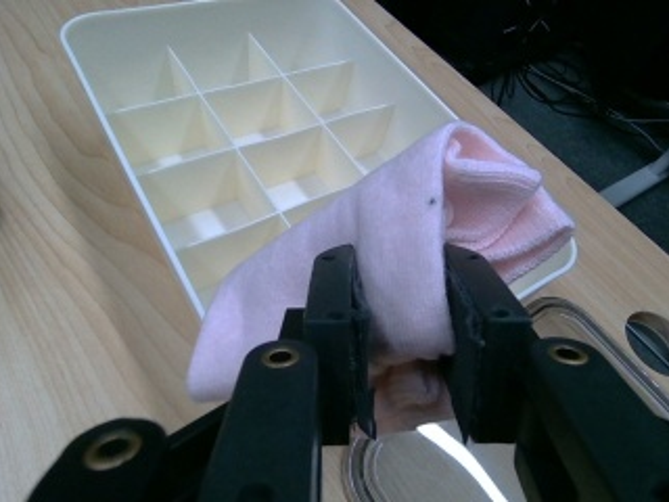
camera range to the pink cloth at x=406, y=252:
0.089 m
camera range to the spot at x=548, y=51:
1.702 m
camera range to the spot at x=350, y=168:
0.302 m
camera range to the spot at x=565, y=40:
1.723 m
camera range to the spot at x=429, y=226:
0.088 m
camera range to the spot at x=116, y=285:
0.276 m
